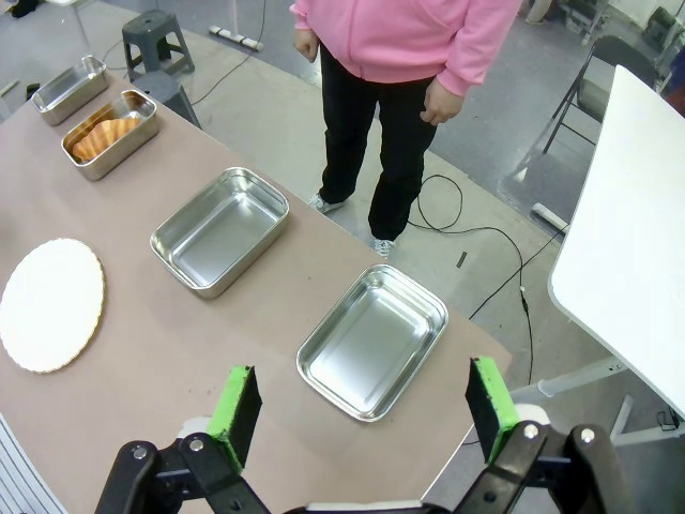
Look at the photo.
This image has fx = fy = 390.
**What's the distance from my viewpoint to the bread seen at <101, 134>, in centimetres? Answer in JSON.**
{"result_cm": 60.6}

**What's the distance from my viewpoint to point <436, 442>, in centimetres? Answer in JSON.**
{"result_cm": 46.0}

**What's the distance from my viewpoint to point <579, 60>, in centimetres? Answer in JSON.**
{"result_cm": 271.9}

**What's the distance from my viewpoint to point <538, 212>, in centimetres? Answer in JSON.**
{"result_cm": 178.3}

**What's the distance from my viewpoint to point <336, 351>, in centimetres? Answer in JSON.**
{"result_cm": 50.6}

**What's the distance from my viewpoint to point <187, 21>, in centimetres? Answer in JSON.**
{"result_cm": 241.7}

